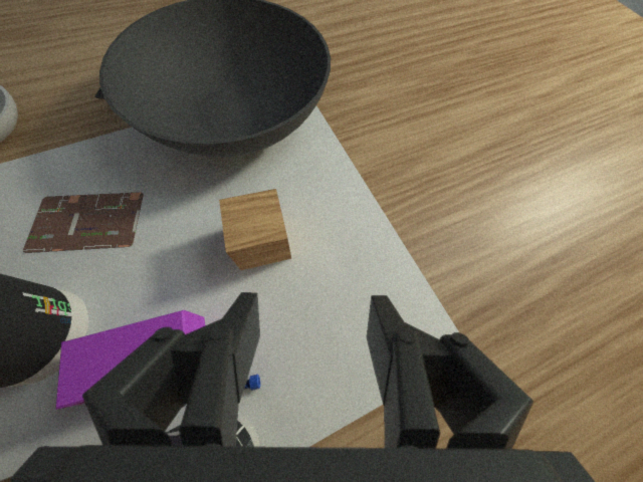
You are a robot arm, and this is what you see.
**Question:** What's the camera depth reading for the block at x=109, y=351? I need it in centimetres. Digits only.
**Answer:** 15.6

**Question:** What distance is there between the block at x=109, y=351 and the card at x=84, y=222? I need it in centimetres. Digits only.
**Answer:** 13.4

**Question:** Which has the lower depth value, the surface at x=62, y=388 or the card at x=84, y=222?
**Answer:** surface at x=62, y=388

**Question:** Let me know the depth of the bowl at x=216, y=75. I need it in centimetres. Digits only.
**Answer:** 29.7

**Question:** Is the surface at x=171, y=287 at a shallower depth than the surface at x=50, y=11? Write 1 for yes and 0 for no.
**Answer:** 1

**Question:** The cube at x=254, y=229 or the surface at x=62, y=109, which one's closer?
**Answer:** cube at x=254, y=229

